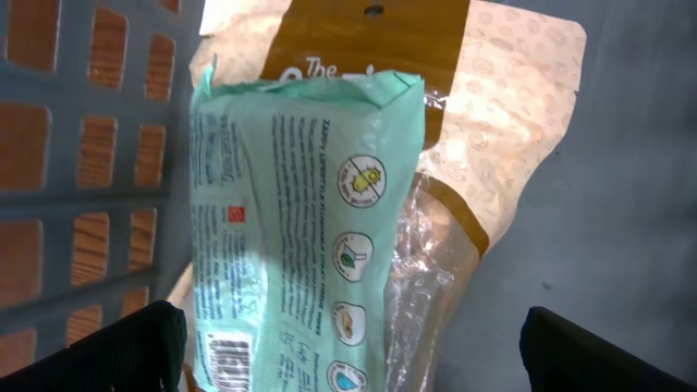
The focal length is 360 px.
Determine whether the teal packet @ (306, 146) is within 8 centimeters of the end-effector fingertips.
yes
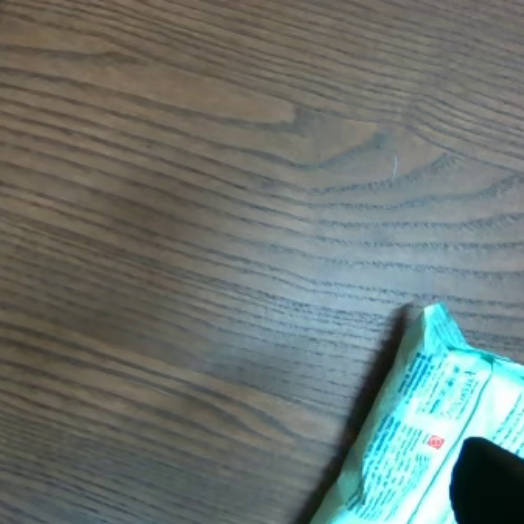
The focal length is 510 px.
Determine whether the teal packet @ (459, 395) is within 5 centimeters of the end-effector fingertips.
no
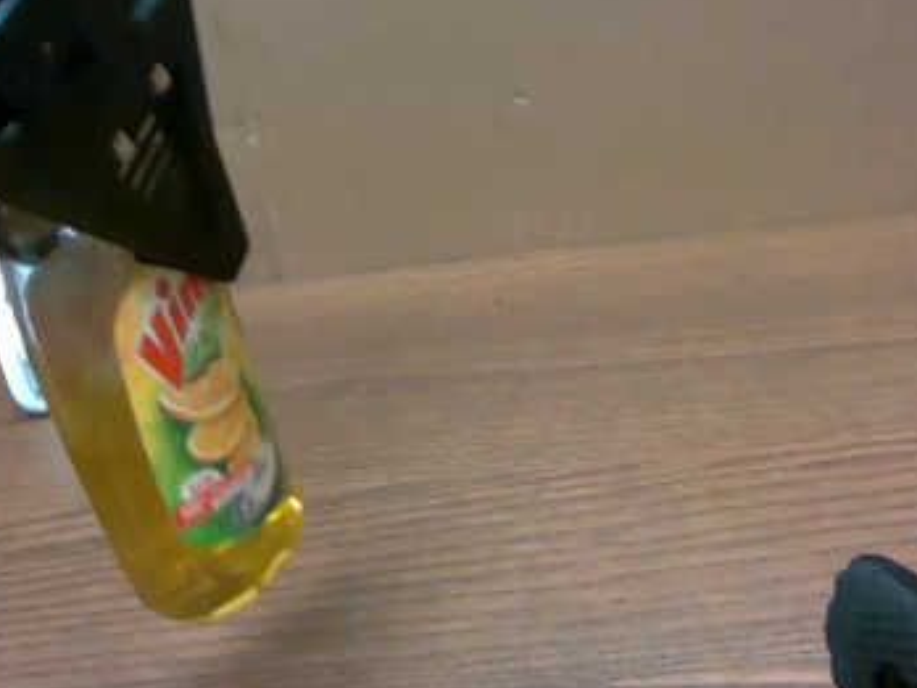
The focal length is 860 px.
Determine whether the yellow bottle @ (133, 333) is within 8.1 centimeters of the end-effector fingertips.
no
